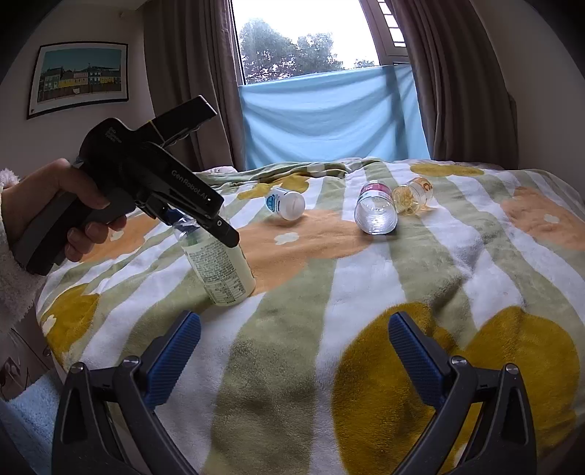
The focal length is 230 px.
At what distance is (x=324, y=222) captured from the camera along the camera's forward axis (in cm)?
39.5

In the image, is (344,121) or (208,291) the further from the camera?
(344,121)

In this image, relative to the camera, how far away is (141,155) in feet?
0.39

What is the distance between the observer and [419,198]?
0.35 meters

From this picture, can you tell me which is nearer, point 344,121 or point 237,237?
point 237,237

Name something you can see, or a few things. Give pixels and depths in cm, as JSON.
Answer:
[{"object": "bed", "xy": [365, 292], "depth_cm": 19.6}, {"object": "cup", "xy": [219, 270], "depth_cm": 22.6}]

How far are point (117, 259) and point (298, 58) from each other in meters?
1.37

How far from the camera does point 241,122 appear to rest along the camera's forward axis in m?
1.12

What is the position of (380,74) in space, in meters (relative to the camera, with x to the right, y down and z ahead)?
(0.499, -0.980, 0.900)

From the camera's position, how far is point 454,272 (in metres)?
0.19

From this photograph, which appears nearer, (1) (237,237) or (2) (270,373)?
(2) (270,373)

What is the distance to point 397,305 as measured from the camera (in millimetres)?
158

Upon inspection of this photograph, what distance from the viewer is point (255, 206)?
58.8 cm

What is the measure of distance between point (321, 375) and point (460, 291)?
0.15 metres

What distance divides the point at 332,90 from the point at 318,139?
0.31 metres

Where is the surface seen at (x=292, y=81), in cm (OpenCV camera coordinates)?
(0.6, -98.0, 104.1)

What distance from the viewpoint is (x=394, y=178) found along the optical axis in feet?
1.75

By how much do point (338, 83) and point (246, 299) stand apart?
128.1 centimetres
